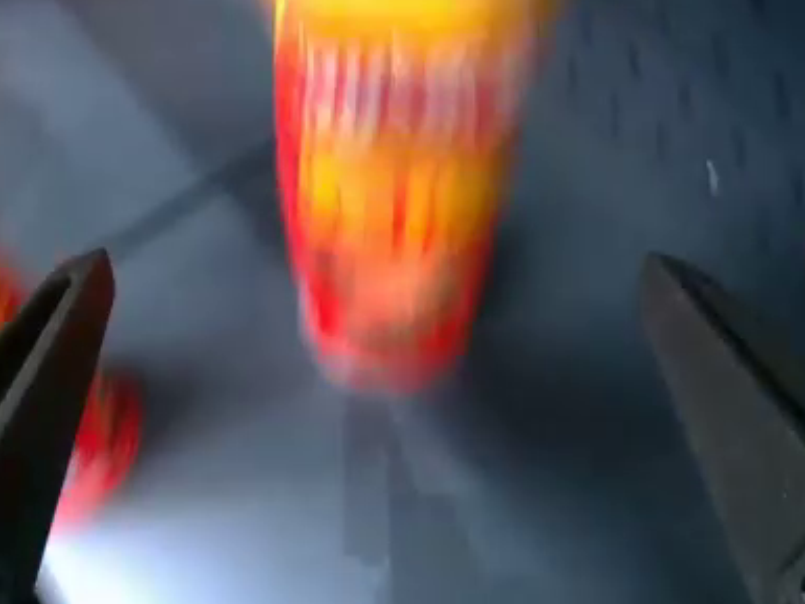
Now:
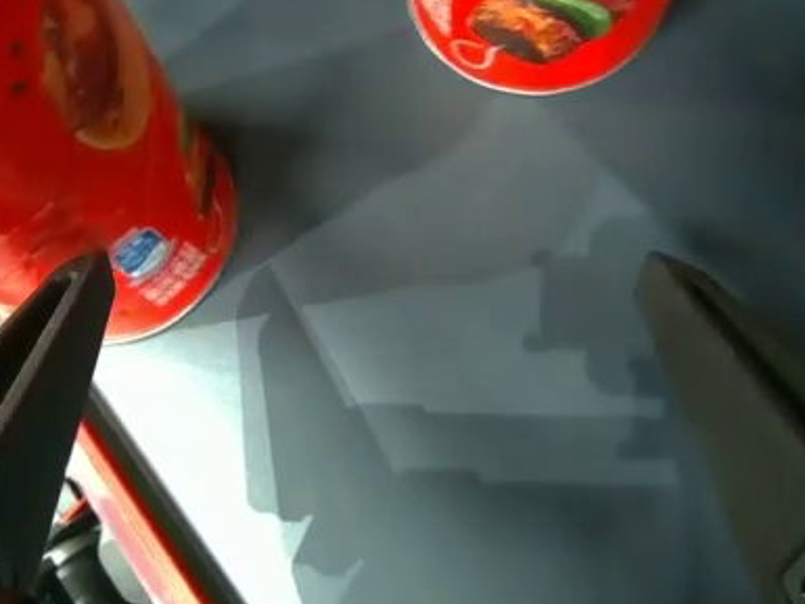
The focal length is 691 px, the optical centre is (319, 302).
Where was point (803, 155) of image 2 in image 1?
[557, 426]
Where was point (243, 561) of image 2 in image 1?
out of view
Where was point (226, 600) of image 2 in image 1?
out of view
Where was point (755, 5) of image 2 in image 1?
[529, 317]
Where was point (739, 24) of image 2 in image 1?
[517, 330]
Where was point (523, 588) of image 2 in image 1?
out of view
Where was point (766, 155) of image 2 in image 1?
[533, 425]
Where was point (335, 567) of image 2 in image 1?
out of view
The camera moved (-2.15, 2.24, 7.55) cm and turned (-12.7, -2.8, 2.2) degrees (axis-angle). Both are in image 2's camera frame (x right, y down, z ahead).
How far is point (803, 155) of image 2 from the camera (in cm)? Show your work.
In image 1: (557, 426)
Lens distortion: small
With the camera's turn undone = (557, 426) rotated by (12.7, 2.8, -2.2) degrees = (594, 262)
Parallax in x = 594 − 803 = -209 px
Pixels from centre = 594 − 319 = 275 px
Depth = (focal length × move right − pixels from centre × move ahead) ÷ parallax = (691 × (-2.15) − 275 × 7.55) ÷ (-209) = (-1485.65 − 2076.25) ÷ (-209) = -3561.9 ÷ (-209) = 17.0 cm
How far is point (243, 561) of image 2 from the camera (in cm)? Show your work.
In image 1: out of view, so can't triangulate
Depth by eye ≈ 16.3 cm
